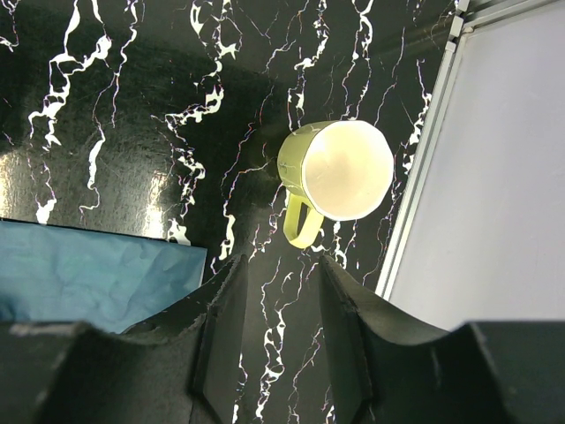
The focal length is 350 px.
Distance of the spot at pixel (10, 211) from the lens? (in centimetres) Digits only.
31.9
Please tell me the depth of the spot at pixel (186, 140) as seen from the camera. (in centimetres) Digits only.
34.8
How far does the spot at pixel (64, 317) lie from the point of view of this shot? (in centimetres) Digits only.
35.3
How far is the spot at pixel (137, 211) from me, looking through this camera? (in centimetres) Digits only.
35.1
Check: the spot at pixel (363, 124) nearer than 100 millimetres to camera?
No.
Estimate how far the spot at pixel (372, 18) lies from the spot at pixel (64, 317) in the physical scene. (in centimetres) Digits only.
45.5
